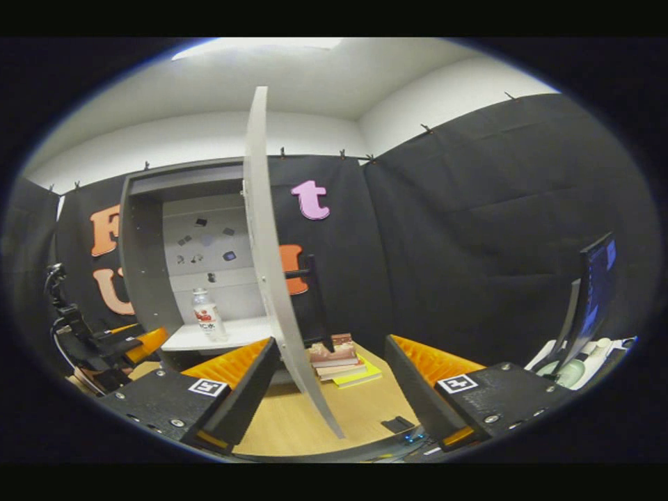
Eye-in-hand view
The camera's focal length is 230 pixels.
When the spot at pixel (377,168) and the bottle at (206,314) are compared by distance to the camera, the closer is the bottle at (206,314).
For the spot at pixel (136,233) versus the spot at pixel (417,271), the deeper object is the spot at pixel (417,271).
Checking the spot at pixel (319,215) against the spot at pixel (207,182), the one with less depth is the spot at pixel (207,182).
In the depth comparison of the spot at pixel (168,173) and the spot at pixel (354,248), the closer one is the spot at pixel (168,173).
